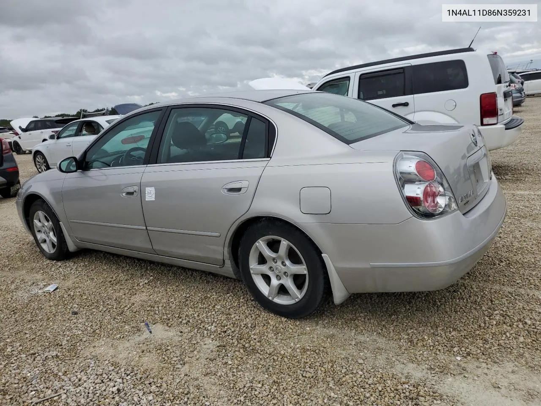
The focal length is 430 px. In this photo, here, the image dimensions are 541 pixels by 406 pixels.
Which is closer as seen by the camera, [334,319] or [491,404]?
[491,404]

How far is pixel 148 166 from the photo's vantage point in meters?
3.34

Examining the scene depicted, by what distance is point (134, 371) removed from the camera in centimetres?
247

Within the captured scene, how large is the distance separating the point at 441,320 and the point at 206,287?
1784 mm

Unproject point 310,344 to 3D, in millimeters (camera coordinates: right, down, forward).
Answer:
(237, 842, 2564)

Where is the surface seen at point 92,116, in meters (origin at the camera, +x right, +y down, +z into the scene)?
(-4.43, -2.14, 10.77)

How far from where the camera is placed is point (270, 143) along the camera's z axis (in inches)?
108

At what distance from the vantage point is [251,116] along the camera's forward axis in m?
2.91

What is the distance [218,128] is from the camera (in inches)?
122

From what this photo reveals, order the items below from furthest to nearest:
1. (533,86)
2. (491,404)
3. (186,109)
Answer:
1. (533,86)
2. (186,109)
3. (491,404)

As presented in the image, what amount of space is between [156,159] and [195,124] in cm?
41

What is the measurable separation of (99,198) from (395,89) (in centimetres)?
492

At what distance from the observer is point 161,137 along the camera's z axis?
3.36 meters

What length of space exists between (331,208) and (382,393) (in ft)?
3.16

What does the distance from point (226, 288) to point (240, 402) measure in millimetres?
1352

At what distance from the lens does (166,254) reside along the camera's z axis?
3.38m

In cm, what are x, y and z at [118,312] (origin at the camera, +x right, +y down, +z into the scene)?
(-112, 81, 320)

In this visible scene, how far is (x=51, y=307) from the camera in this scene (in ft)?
11.1

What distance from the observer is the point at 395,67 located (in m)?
6.71

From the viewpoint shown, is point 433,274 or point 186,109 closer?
point 433,274

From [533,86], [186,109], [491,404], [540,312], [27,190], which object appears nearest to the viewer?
[491,404]

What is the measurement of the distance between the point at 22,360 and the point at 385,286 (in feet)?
7.38

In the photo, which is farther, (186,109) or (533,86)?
(533,86)
